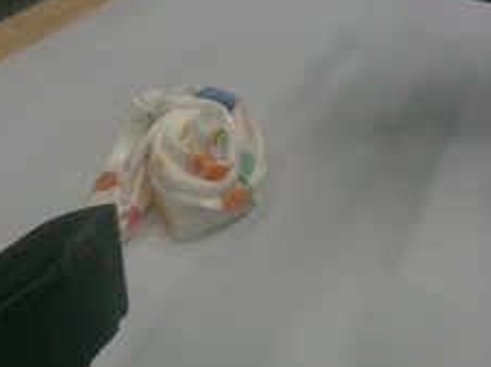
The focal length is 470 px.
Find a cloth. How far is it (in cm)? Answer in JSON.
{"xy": [185, 159], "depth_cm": 25.2}
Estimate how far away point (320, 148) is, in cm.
32.9
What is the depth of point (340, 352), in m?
0.23
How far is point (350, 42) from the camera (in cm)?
43.3
